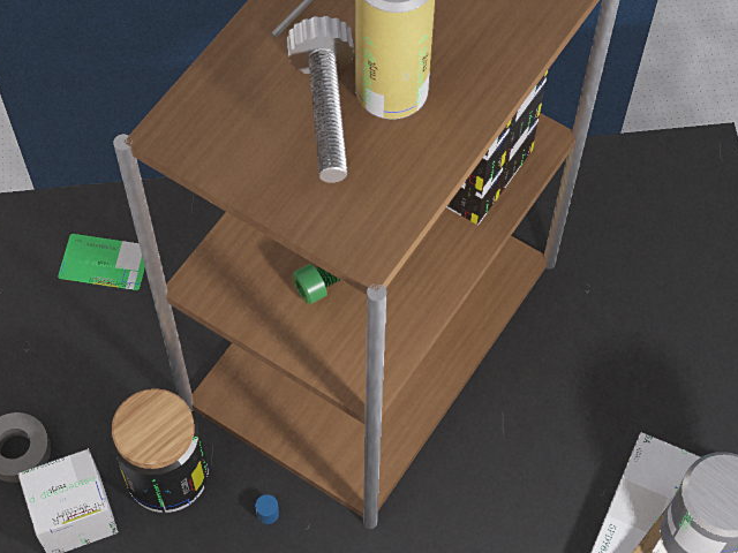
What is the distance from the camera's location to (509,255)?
1.605 metres

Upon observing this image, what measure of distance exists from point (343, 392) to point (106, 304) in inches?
15.98

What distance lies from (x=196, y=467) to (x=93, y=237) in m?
0.318

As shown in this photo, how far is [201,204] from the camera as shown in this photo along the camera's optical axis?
1.645m

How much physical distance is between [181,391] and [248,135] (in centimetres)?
44.1

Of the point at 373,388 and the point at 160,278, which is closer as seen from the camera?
the point at 373,388

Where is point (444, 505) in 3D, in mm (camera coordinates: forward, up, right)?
(1491, -222, 73)

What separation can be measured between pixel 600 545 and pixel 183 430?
15.61 inches

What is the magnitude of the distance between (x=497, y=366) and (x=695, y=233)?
26.8cm

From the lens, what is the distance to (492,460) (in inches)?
59.55

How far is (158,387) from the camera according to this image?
1.546m

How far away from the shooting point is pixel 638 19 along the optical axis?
2.035 metres

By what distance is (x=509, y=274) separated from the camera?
1.594m

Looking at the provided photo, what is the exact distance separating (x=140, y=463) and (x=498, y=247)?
1.222 feet

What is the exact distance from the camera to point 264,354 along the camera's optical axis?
1.290 metres

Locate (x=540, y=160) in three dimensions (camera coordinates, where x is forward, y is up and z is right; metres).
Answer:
(1.381, 0.104, 0.154)

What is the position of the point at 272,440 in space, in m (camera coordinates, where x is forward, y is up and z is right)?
(1.507, -0.161, -0.094)

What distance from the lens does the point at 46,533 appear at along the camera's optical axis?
1.410 metres

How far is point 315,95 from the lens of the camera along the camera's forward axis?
3.582ft
